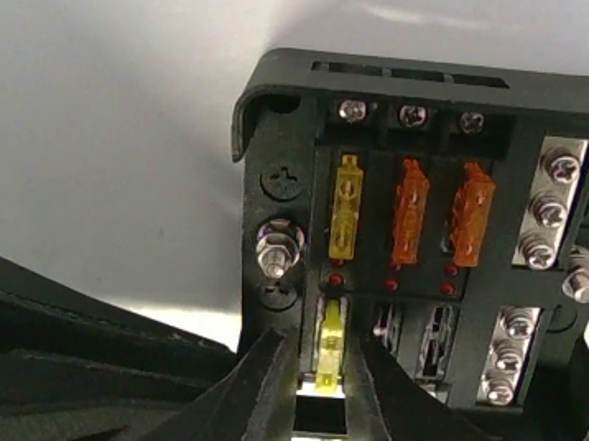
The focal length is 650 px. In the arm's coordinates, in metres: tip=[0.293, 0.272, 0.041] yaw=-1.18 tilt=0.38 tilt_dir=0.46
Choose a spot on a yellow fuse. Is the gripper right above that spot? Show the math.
Yellow fuse: at (351, 176)
Where the gripper would land: (308, 335)
Error right in the picture: about 0.010 m
Error up in the picture: about 0.041 m
Picture right, in the arm's axes = (cos(yaw), sin(yaw)) = (cos(-1.18), sin(-1.18)) = (0.381, -0.925)
Picture up, in the arm's axes = (-sin(yaw), cos(yaw)) = (0.925, 0.381)
Move = error right * picture right + error up * picture up = 0.010 * (0.381, -0.925) + 0.041 * (0.925, 0.381) = (0.042, 0.006) m
Target = tip + move = (0.293, 0.272) + (0.042, 0.006) = (0.335, 0.278) m
Length of the move = sqrt(0.042^2 + 0.006^2) = 0.042 m
Lined up (within 0.02 m)? 0.042 >= 0.02, so no
